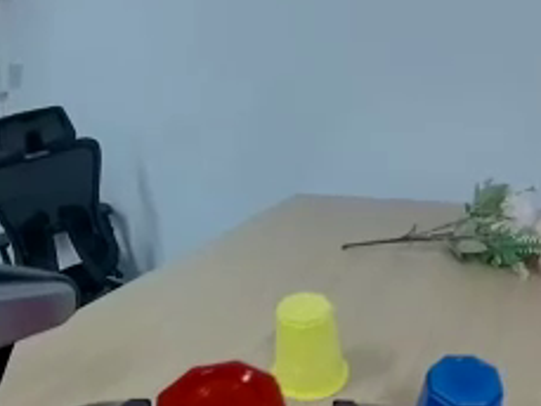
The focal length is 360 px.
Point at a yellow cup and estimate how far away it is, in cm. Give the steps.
Pixel: (310, 367)
Edge pixels: (277, 345), (339, 345)
Size in pixels = 339 - 277 = 62 px
Actual size ≈ 5.4 cm
Distance from the camera = focal length * actual size / size in pixels = 360 * 5.4 / 62 = 31.4 cm
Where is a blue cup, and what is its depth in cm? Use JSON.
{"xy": [461, 388], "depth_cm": 18.5}
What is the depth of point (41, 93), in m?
2.05
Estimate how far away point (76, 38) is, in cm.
161.6
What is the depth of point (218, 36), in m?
1.08
